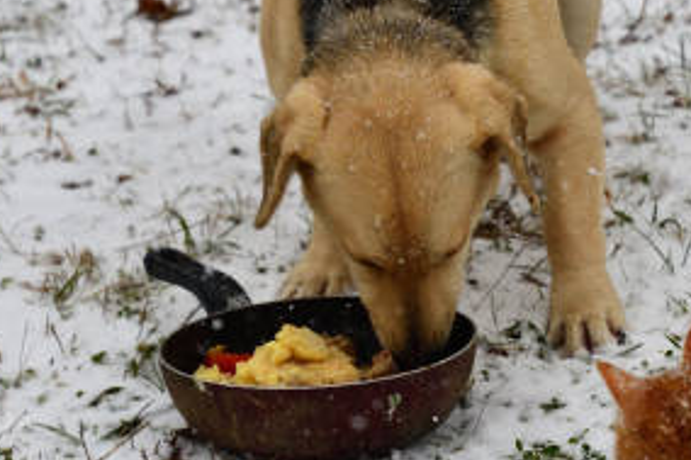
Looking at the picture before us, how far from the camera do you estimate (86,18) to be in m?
7.14

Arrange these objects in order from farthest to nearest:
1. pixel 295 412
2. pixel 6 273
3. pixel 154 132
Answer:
pixel 154 132
pixel 6 273
pixel 295 412

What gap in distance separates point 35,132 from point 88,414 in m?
2.33

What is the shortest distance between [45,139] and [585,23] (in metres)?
2.60

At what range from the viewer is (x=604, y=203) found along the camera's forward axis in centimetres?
490

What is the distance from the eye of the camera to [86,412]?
4061mm

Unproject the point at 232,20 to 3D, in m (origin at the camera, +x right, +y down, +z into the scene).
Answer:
(-0.63, -1.17, 6.91)

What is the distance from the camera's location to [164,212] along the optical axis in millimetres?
5252

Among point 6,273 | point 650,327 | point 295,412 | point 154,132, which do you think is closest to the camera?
point 295,412

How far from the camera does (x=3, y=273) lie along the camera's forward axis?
4934 mm

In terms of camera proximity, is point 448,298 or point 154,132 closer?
point 448,298

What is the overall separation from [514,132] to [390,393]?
0.92 metres

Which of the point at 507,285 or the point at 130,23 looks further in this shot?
the point at 130,23

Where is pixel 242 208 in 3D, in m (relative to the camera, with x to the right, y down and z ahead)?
(-0.44, -0.09, 5.28)

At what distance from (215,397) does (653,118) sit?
2.75 m

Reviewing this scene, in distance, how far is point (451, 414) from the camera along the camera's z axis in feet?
12.5

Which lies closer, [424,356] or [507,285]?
[424,356]

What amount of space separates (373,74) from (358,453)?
112 cm

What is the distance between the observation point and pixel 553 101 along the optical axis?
422 cm

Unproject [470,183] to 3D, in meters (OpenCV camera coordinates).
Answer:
(0.37, -0.13, 3.57)

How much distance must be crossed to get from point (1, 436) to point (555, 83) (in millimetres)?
2171

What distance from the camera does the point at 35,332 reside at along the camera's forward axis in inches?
178

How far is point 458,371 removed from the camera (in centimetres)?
353
